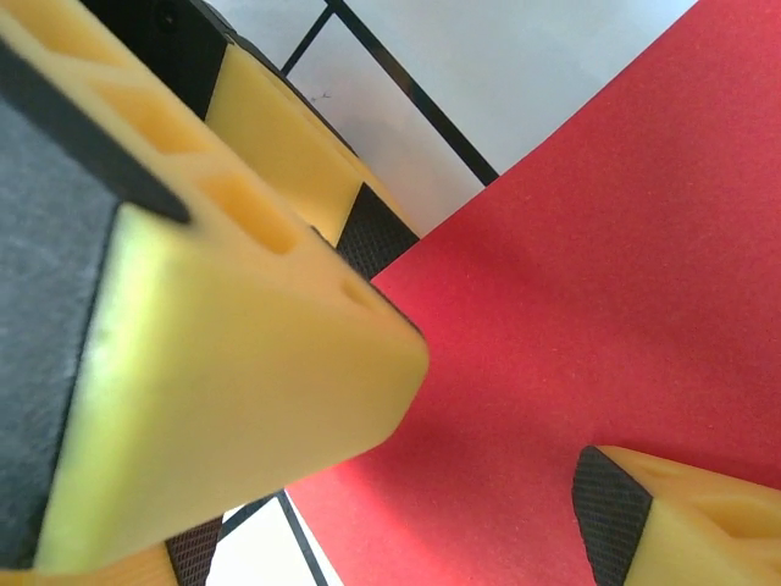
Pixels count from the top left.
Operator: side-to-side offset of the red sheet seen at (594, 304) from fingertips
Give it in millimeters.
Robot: right by 39
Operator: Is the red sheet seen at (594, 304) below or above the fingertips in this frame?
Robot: above
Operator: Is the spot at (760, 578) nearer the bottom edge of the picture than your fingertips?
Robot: yes
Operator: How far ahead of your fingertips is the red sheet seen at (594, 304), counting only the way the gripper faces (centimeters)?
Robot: 1.8
